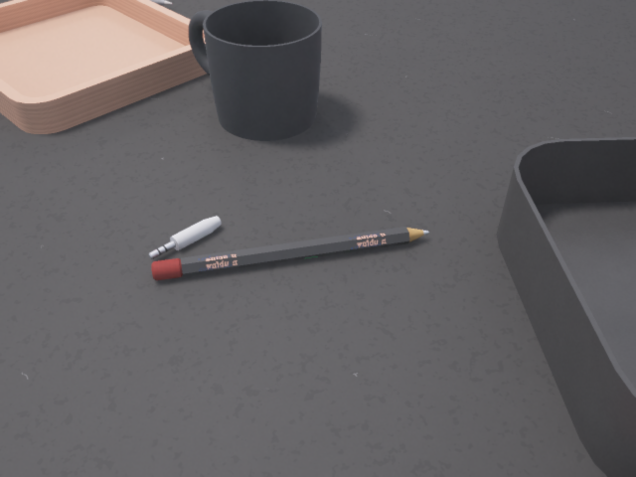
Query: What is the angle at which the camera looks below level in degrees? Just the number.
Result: 41
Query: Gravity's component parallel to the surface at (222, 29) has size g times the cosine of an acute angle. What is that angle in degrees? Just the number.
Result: 1
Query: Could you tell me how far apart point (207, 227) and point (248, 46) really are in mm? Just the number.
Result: 106
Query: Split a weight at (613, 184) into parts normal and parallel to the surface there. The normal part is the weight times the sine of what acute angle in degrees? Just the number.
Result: 0
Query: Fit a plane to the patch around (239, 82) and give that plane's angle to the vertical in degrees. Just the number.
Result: 2
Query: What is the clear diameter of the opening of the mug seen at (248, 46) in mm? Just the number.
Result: 67
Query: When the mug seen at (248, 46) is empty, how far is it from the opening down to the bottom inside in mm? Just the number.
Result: 60
